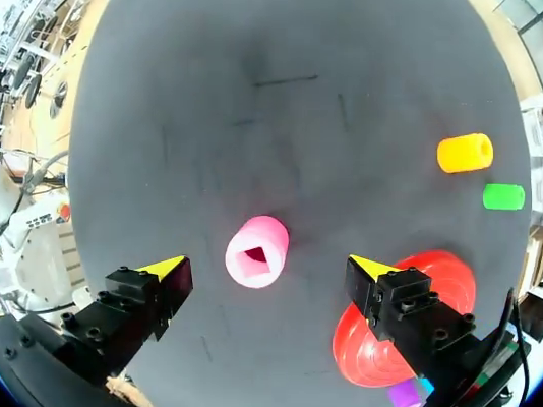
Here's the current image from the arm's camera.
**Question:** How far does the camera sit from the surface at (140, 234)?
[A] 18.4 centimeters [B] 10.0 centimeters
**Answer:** [A]

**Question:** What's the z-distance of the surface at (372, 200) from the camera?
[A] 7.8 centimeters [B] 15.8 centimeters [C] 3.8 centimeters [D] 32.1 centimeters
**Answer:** [B]

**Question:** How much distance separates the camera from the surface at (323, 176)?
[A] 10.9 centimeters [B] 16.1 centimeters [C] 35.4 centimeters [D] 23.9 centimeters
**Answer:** [B]

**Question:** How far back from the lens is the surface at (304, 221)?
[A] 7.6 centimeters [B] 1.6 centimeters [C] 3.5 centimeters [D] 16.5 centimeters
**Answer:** [D]

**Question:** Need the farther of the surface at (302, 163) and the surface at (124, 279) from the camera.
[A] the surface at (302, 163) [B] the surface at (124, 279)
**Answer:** [A]

